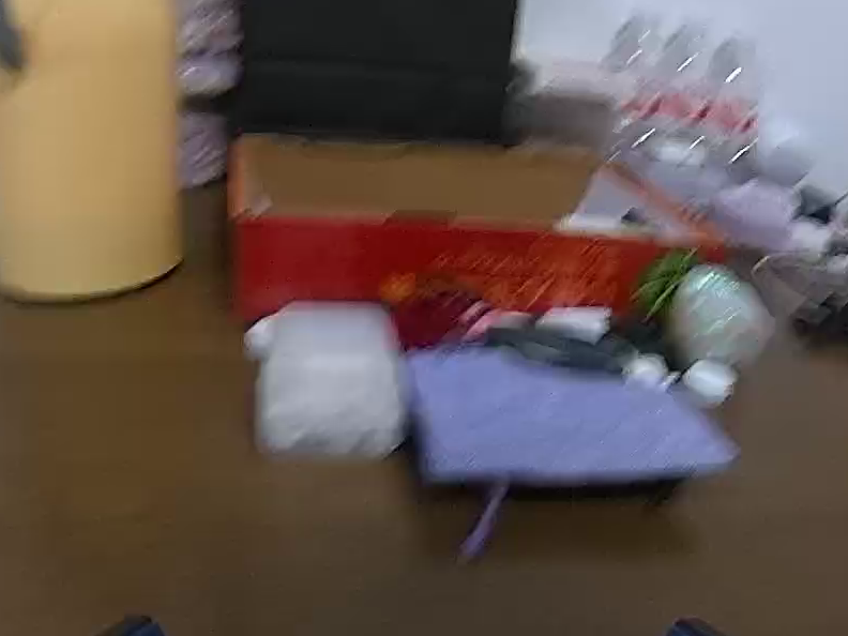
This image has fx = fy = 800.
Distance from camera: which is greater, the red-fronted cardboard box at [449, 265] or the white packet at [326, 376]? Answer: The red-fronted cardboard box.
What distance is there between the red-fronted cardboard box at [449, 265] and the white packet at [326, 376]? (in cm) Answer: 16.2 centimeters.
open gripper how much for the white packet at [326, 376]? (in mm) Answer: 67 millimeters.
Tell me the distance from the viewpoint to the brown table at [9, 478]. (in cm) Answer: 32.7 centimeters.
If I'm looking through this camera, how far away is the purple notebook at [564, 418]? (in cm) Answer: 36.3 centimeters.
